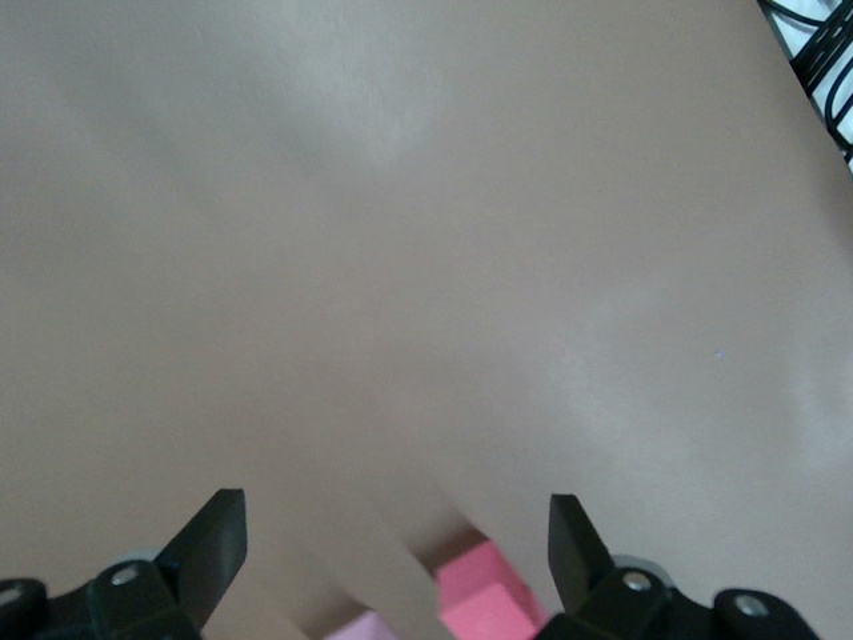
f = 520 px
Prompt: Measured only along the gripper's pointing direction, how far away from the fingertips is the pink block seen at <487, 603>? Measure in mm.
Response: 235 millimeters

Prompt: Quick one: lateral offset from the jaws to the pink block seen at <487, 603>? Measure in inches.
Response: Right by 2.2 inches

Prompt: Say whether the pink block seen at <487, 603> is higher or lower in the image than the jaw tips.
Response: Lower

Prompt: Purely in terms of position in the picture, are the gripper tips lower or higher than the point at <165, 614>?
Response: Higher

